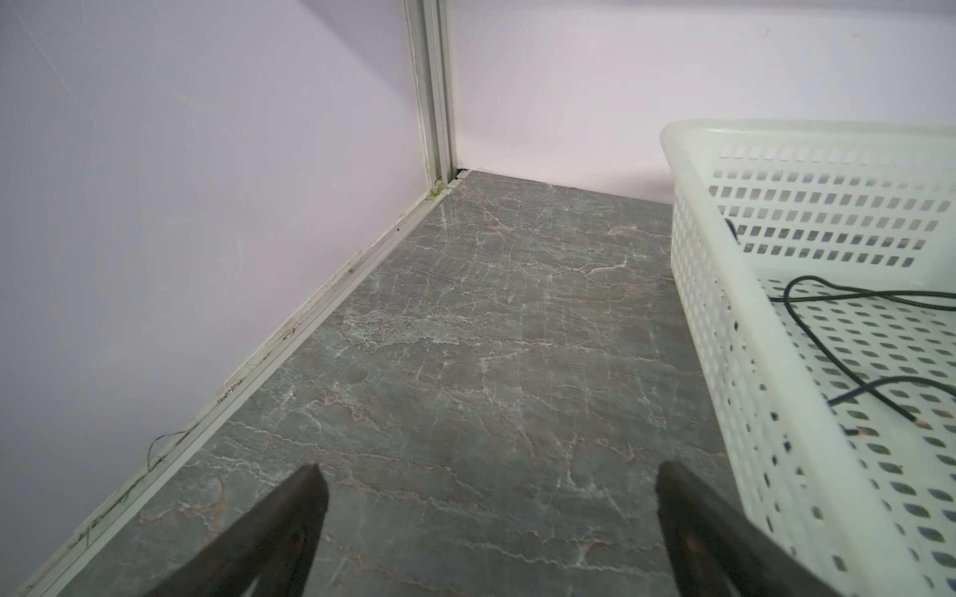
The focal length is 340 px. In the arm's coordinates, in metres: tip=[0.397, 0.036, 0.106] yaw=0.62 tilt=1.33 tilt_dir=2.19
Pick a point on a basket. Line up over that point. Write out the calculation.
Basket: at (834, 197)
Where the gripper would land: (483, 576)
Gap right in the image ≈ 0.271 m
Gap up in the image ≈ 0.199 m
Image right, in the arm's axes = (cos(yaw), sin(yaw)) = (cos(0.62), sin(0.62)) = (0.814, 0.581)
Image up, in the arm's axes = (-sin(yaw), cos(yaw)) = (-0.581, 0.814)
Move = gap right * image right + gap up * image up = 0.271 * (0.814, 0.581) + 0.199 * (-0.581, 0.814) = (0.105, 0.319) m
New position = tip + move = (0.397, 0.036) + (0.105, 0.319) = (0.502, 0.355) m
Distance to move = sqrt(0.105^2 + 0.319^2) = 0.336 m
Lined up to begin with (within 0.02 m)? 0.336 >= 0.02, so no
